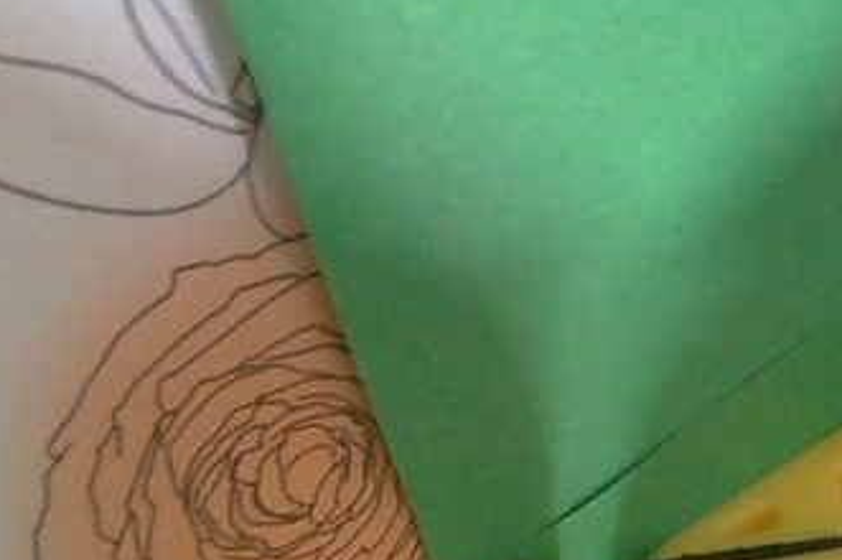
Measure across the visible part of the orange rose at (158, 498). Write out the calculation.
True size ≈ 2.4 cm
Endpoints: (37, 546), (369, 417)
Size in pixels = √((369 − 37)² + (546 − 417)²) = 356 px
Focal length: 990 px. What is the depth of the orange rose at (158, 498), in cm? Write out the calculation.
Distance = focal length × true size ÷ size in pixels = 990 × 2.4 ÷ 356 = 6.7 cm
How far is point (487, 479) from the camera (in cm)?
8.5
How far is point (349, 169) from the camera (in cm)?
6.9
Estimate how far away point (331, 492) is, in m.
0.08
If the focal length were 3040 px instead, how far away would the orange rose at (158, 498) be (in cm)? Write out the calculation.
Distance = focal length × true size ÷ size in pixels = 3040 × 2.4 ÷ 356 = 20.5 cm
